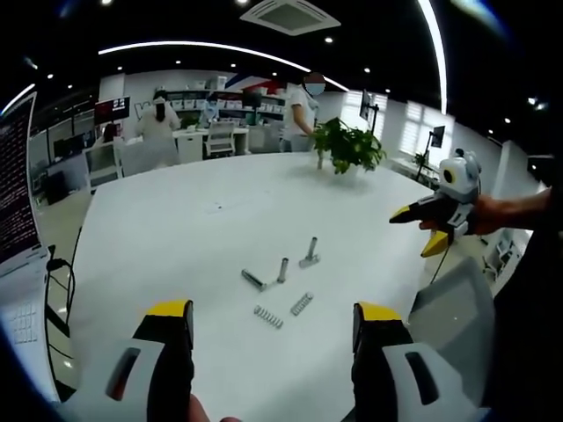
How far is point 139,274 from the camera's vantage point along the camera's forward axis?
0.30m

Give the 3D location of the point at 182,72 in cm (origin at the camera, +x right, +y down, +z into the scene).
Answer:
(-278.8, -436.3, 367.4)

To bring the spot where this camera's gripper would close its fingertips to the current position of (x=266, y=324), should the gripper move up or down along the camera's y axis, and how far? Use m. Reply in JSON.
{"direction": "down", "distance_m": 0.111}

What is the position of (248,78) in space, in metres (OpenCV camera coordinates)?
(-0.933, -4.674, 4.817)

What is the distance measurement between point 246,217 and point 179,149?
2.66 m

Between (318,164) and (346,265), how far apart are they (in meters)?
0.79

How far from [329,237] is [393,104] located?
599.7 cm

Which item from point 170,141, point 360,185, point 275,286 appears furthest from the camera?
point 170,141

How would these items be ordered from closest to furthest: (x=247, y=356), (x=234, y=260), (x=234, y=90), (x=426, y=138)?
1. (x=247, y=356)
2. (x=234, y=260)
3. (x=426, y=138)
4. (x=234, y=90)

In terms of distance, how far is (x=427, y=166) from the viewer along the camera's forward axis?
2030 mm

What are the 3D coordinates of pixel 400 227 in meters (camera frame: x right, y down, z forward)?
(0.475, 0.029, 0.599)

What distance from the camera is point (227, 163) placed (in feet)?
3.40

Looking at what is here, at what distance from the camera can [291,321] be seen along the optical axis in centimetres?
27.6

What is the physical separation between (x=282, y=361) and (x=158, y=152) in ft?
4.38

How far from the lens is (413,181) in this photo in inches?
57.74

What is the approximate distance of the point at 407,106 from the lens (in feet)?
11.96

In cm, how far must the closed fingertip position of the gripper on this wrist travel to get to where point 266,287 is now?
22.7

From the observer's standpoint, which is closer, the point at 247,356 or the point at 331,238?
the point at 247,356

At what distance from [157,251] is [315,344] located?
37.8cm

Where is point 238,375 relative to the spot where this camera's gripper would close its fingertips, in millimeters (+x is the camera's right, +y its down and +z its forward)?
(-55, 156, 69)

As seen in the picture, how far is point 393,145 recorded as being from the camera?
14.169ft

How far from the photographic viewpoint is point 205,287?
311mm

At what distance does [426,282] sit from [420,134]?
214.40 inches

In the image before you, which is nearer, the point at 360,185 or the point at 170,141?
the point at 360,185

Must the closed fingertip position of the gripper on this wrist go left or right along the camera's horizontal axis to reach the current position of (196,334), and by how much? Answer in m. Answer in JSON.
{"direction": "left", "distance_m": 0.127}

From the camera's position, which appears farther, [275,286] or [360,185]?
[360,185]

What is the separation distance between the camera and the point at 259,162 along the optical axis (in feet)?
3.67
